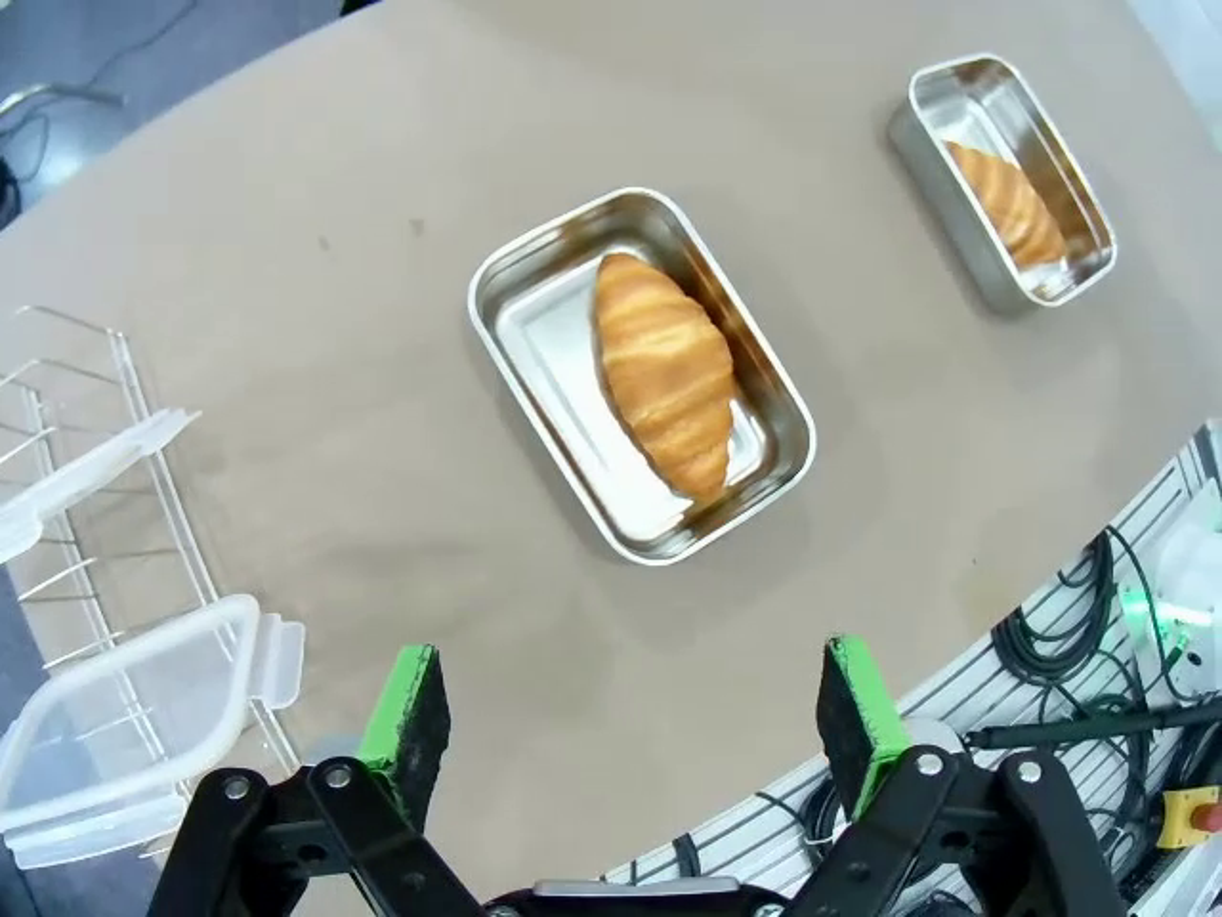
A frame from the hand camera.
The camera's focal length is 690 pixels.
the uncovered container at column 531, row 291 width, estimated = 5.2 in
the uncovered container at column 531, row 291 tip-to-tip length = 7.5 in
